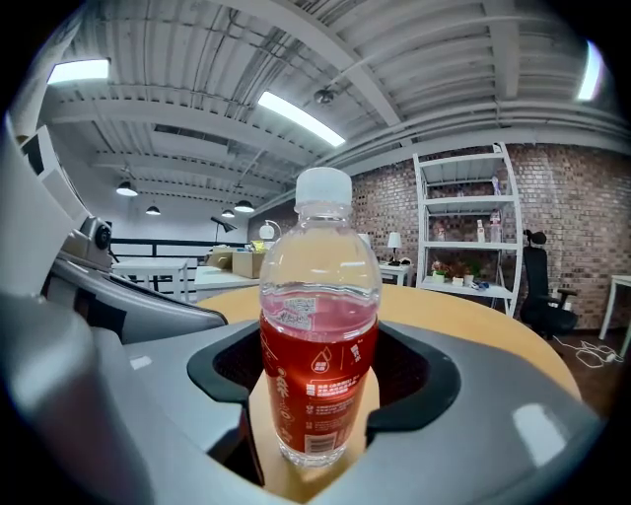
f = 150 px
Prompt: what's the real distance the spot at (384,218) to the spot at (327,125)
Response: ~1.57 m

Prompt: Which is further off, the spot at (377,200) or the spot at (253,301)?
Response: the spot at (377,200)

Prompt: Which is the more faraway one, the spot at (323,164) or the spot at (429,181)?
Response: the spot at (323,164)

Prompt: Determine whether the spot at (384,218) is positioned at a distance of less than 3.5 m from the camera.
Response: yep

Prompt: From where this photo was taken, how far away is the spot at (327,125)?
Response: ~1.48 m

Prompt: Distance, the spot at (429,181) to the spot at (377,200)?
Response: ~0.88 m

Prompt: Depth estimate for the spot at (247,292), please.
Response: ~0.58 m

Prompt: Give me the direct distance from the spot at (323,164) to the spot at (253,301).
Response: ~3.06 m

